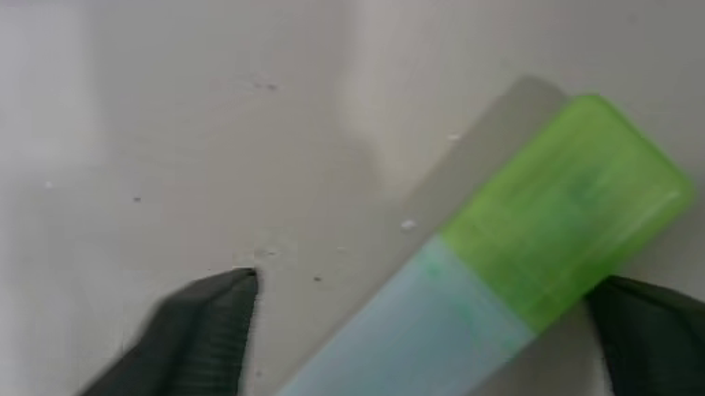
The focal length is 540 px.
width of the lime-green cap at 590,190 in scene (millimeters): 33
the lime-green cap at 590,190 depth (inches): 3.3
